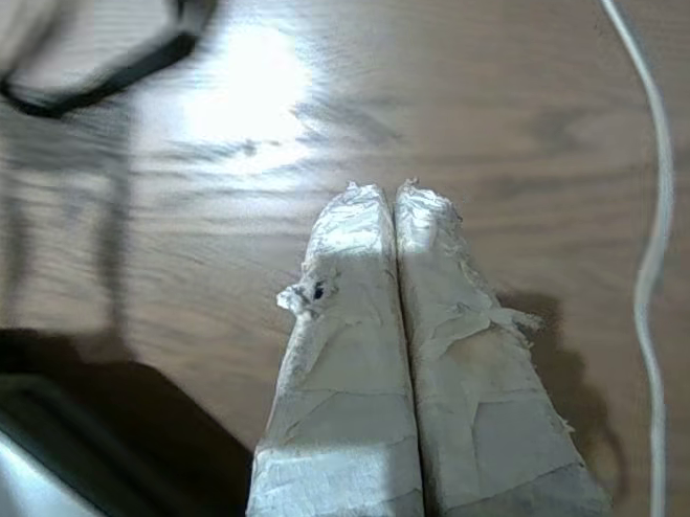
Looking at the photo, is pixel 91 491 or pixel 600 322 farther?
pixel 600 322

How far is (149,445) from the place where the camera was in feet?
2.036

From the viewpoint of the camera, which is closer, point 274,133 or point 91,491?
point 91,491

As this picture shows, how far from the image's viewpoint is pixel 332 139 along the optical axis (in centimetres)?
59.0

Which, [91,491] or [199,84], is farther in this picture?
[199,84]

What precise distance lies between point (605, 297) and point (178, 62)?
0.427 m

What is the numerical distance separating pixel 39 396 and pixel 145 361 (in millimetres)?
200

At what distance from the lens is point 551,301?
600 mm

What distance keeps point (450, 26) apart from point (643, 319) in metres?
0.305

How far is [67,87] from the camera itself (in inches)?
23.27

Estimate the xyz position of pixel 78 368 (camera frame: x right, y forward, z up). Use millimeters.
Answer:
(-244, 615, -101)

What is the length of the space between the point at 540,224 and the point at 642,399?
0.181 m

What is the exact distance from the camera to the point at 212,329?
0.609 m

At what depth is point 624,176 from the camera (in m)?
0.585

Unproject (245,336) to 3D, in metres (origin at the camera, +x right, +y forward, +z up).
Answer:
(-0.089, 0.609, -0.070)

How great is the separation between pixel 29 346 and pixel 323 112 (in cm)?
34.1

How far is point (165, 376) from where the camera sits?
24.18 inches

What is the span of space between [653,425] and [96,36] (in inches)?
23.67

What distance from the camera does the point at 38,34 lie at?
0.587m

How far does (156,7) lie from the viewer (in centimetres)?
58.2

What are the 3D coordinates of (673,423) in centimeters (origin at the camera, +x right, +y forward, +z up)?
(29.2, 60.6, -14.7)
